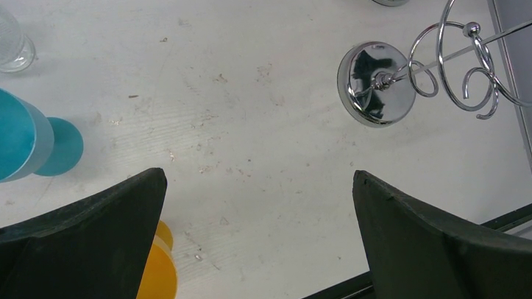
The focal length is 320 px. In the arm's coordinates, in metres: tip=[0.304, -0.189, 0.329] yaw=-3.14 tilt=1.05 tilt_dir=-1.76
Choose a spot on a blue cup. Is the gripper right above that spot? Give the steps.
Blue cup: pixel (18, 143)
Going straight down, the gripper lands at: (195, 178)
Error right in the picture ≈ -0.187 m
Error up in the picture ≈ 0.033 m
Picture right, in the arm's axes = (cos(yaw), sin(yaw)) = (cos(-3.14), sin(-3.14)) = (-1.000, -0.002)
Picture up, in the arm's axes = (-sin(yaw), cos(yaw)) = (0.002, -1.000)
Move = error right × picture right + error up × picture up = -0.187 × (-1.000, -0.002) + 0.033 × (0.002, -1.000) = (0.187, -0.033) m
New position = tip + move = (0.304, -0.189) + (0.187, -0.033) = (0.491, -0.222) m
Distance to move = √(0.187² + (-0.033)²) = 0.190 m
Lined up (within 0.02 m)? 0.190 ≥ 0.02, so no
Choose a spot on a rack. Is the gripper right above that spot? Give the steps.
Rack: pixel (377, 88)
Going straight down, the gripper lands at: (195, 178)
Error right in the picture ≈ 0.287 m
Error up in the picture ≈ 0.151 m
Picture right, in the arm's axes = (cos(yaw), sin(yaw)) = (cos(-3.14), sin(-3.14)) = (-1.000, -0.002)
Picture up, in the arm's axes = (-sin(yaw), cos(yaw)) = (0.002, -1.000)
Move = error right × picture right + error up × picture up = 0.287 × (-1.000, -0.002) + 0.151 × (0.002, -1.000) = (-0.287, -0.152) m
New position = tip + move = (0.304, -0.189) + (-0.287, -0.152) = (0.017, -0.341) m
Distance to move = √((-0.287)² + (-0.152)²) = 0.325 m
Lined up (within 0.02 m)? 0.325 ≥ 0.02, so no
